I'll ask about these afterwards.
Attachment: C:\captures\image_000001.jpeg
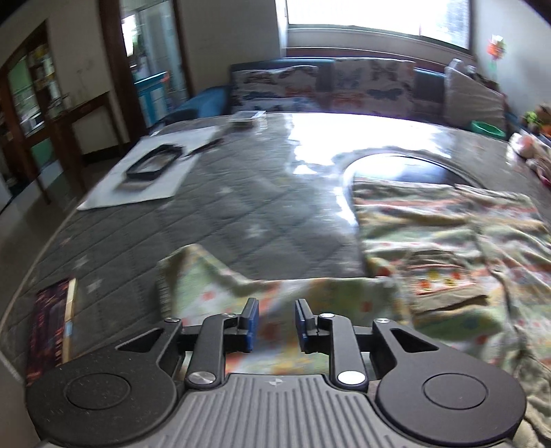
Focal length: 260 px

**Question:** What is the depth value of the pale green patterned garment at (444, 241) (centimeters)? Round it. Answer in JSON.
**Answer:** {"answer_cm": 24}

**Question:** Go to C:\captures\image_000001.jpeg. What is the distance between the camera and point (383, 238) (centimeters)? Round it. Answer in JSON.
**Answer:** {"answer_cm": 26}

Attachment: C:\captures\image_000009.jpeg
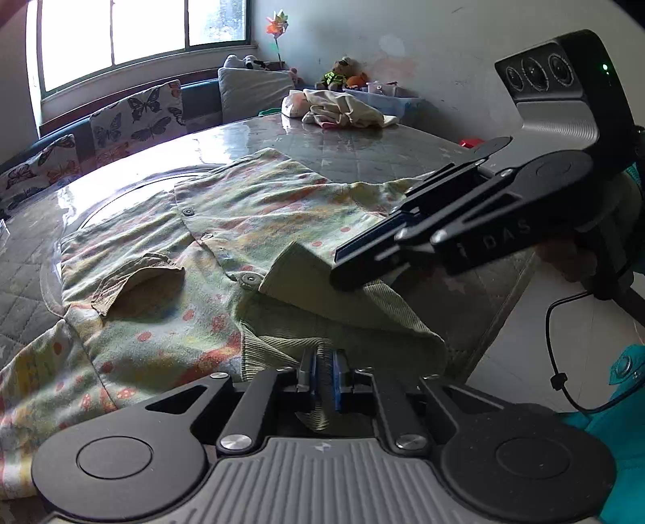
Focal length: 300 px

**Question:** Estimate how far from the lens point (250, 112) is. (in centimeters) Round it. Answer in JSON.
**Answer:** {"answer_cm": 177}

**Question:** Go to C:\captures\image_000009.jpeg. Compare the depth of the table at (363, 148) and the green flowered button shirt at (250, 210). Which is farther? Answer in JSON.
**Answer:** {"answer": "table"}

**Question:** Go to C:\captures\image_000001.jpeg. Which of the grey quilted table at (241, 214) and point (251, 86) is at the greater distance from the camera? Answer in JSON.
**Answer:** {"answer": "point (251, 86)"}

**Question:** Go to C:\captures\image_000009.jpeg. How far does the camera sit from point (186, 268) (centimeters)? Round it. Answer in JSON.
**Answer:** {"answer_cm": 22}

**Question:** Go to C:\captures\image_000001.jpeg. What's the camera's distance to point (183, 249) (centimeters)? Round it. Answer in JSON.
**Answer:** {"answer_cm": 24}

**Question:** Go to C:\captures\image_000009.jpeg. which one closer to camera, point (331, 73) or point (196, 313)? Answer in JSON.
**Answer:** {"answer": "point (196, 313)"}

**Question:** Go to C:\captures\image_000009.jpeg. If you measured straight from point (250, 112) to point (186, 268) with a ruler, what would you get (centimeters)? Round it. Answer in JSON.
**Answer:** {"answer_cm": 196}

